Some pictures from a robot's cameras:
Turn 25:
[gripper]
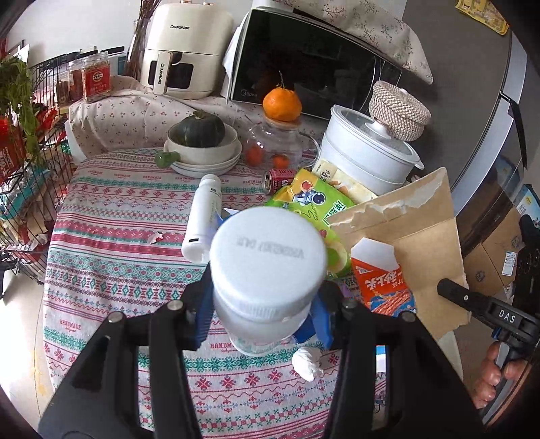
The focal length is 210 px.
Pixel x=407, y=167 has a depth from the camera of 326 millimeters.
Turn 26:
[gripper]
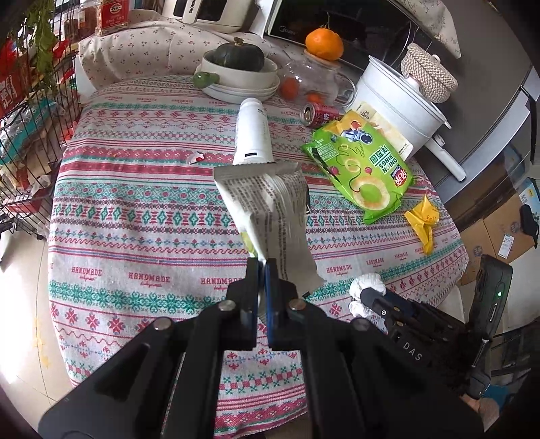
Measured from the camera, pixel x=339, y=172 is 301 millimeters away.
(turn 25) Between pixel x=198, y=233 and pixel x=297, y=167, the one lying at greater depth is pixel x=297, y=167.
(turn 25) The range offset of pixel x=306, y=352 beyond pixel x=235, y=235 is 117 millimeters.
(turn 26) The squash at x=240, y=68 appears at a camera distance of 303 millimeters.
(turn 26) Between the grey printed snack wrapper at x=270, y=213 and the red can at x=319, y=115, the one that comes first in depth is the grey printed snack wrapper.
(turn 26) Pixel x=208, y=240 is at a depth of 207 millimeters.
